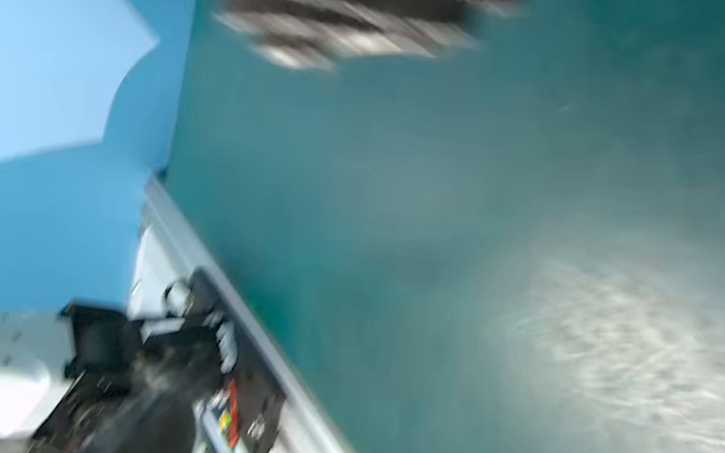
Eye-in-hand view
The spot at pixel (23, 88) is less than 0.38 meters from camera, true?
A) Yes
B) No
B
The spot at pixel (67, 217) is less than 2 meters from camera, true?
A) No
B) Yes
B
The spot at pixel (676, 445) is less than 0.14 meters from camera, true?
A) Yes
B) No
B
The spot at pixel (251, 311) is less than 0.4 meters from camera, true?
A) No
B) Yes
A
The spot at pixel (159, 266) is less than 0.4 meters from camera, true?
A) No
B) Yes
A
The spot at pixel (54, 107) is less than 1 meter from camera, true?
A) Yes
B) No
A
